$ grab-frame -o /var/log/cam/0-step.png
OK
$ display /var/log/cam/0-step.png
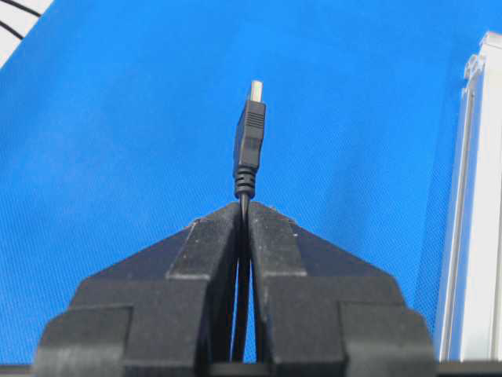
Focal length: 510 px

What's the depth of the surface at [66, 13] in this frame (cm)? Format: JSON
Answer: {"answer_cm": 30.2}
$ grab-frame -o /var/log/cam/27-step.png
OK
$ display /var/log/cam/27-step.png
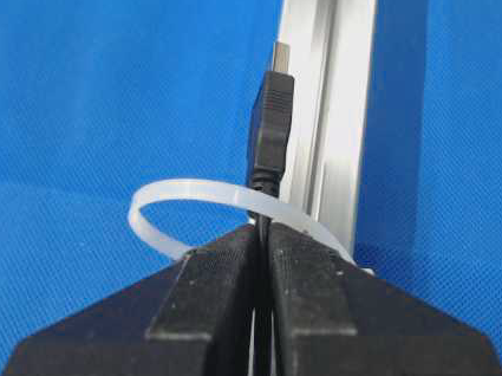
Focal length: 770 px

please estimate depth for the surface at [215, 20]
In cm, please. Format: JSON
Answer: {"answer_cm": 27.2}
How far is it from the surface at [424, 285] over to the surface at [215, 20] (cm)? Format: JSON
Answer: {"answer_cm": 11.7}
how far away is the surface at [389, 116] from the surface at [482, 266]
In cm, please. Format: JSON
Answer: {"answer_cm": 5.9}
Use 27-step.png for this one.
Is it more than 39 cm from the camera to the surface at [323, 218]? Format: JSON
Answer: {"answer": false}
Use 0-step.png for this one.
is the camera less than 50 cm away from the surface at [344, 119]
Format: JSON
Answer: {"answer": true}
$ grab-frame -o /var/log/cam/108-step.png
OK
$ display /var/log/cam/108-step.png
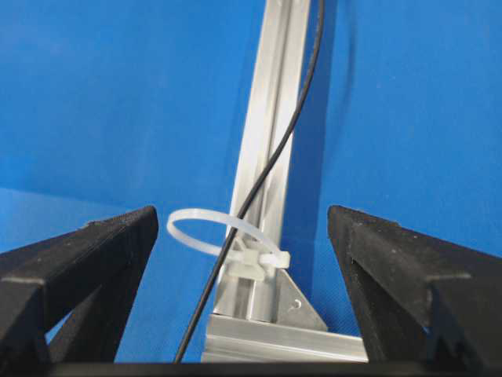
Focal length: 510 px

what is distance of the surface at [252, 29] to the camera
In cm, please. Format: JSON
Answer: {"answer_cm": 36.7}
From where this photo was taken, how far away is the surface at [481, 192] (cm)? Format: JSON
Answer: {"answer_cm": 32.1}
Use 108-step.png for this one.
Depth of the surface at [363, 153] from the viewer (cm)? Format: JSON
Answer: {"answer_cm": 32.9}
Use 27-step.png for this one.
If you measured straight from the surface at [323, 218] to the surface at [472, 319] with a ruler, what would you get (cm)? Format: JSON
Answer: {"answer_cm": 5.8}
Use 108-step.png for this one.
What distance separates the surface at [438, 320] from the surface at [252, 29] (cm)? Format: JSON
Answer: {"answer_cm": 31.9}
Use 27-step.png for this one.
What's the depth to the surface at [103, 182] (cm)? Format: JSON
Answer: {"answer_cm": 24.3}
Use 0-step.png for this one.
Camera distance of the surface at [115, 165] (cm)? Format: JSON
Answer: {"answer_cm": 25.0}
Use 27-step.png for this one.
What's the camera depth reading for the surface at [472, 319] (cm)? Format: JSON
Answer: {"answer_cm": 22.7}
